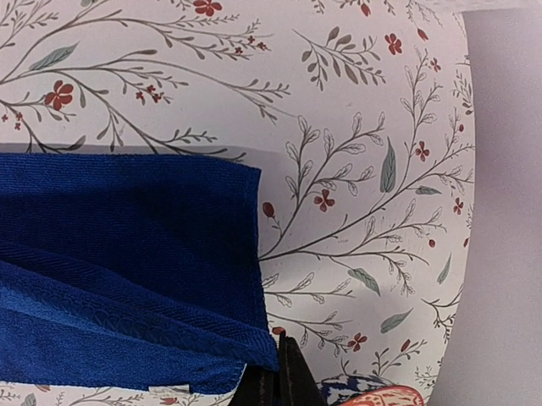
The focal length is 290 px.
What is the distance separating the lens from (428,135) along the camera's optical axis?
0.185 metres

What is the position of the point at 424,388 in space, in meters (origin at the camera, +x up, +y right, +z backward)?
(-0.183, 0.148, -0.213)

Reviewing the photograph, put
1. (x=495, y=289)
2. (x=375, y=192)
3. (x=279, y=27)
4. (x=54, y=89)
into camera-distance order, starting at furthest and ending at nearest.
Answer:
(x=495, y=289) > (x=375, y=192) > (x=279, y=27) > (x=54, y=89)

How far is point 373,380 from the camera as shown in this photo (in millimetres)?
129

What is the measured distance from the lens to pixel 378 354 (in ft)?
0.606

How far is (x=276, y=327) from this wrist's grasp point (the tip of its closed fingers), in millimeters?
66

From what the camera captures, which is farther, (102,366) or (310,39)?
(310,39)

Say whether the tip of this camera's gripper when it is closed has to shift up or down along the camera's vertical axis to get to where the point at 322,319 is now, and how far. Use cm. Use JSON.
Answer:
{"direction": "down", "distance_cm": 2.0}

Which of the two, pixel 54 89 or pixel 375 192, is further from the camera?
pixel 375 192

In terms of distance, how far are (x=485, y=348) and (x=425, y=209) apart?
18.9cm

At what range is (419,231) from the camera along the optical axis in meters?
0.187

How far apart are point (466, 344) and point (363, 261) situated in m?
0.208

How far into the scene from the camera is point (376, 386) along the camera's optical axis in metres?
0.119

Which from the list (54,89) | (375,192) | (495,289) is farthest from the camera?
(495,289)

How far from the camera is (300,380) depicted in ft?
0.214

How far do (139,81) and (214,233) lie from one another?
0.276 ft

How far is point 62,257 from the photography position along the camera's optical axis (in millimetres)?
115

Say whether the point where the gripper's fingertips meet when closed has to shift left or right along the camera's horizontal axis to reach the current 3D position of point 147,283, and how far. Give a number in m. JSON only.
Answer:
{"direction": "left", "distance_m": 0.062}

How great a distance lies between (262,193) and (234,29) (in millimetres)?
91

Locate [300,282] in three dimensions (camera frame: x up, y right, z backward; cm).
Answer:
(-4.6, 1.6, -15.8)

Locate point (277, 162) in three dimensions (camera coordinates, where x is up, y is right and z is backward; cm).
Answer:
(2.0, 0.3, -14.9)

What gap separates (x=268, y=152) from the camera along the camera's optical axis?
0.482 feet

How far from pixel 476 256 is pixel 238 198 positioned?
0.857 ft

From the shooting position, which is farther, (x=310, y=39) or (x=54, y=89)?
(x=310, y=39)

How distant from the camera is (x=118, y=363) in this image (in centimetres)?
12.5

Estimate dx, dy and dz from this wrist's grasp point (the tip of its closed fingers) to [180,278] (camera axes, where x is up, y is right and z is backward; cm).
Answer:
(1.4, -4.6, -3.9)

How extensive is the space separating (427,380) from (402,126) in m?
0.233
